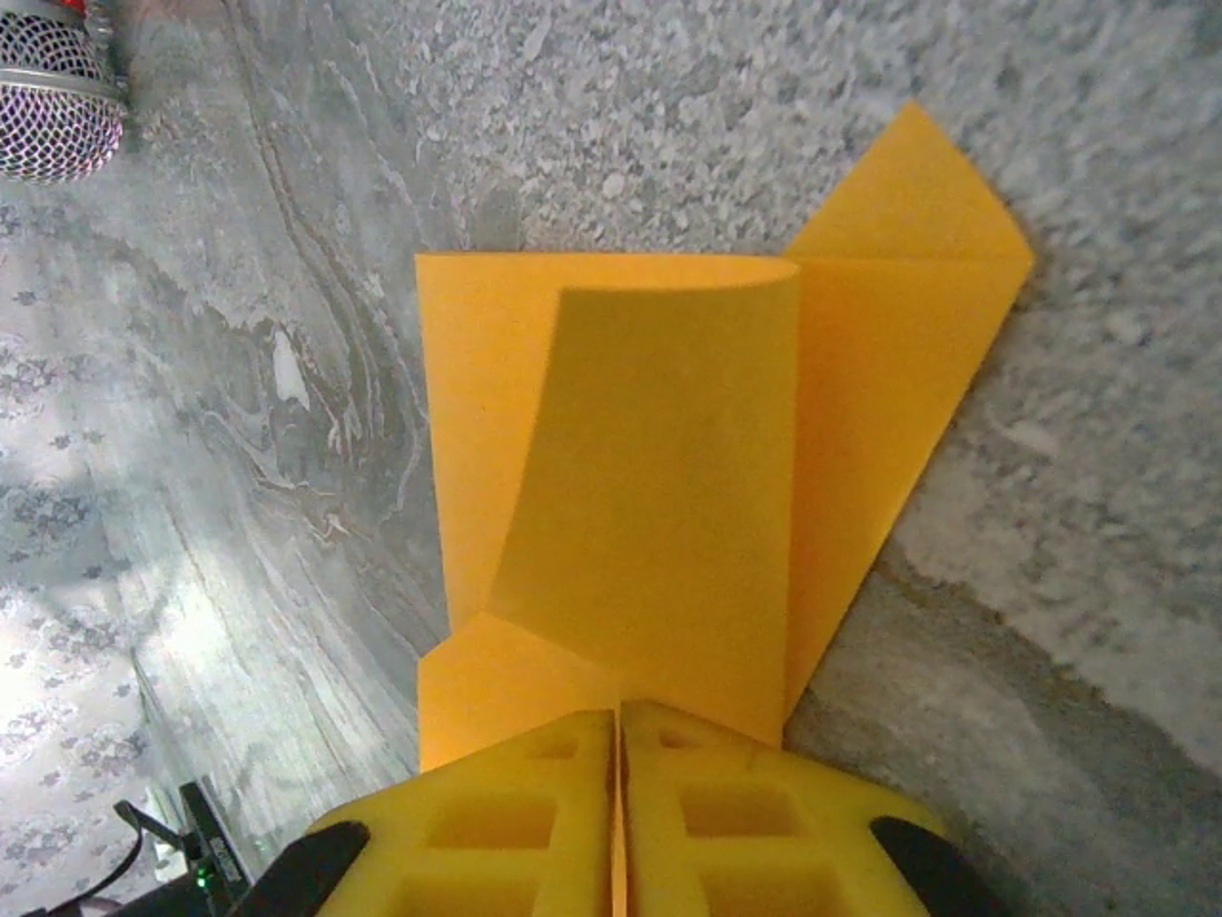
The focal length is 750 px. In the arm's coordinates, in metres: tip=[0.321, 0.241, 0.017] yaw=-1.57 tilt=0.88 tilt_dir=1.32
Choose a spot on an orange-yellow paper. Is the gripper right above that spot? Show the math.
Orange-yellow paper: pixel (684, 440)
Going straight down, the gripper lands at: (647, 728)
Gap right in the picture ~ 0.011 m
Gap up in the picture ~ 0.040 m
Picture right, in the arm's axes = (cos(yaw), sin(yaw)) = (cos(-1.57), sin(-1.57)) = (0.001, -1.000)
Picture up, in the arm's axes = (-sin(yaw), cos(yaw)) = (1.000, 0.001)
Move = gap right * picture right + gap up * picture up = 0.011 * (0.001, -1.000) + 0.040 * (1.000, 0.001) = (0.040, -0.011) m
Goal = tip + move = (0.321, 0.241) + (0.040, -0.011) = (0.361, 0.230) m
Length of the move = sqrt(0.040**2 + (-0.011)**2) = 0.041 m
Lined up (within 0.02 m)? 0.041 >= 0.02, so no
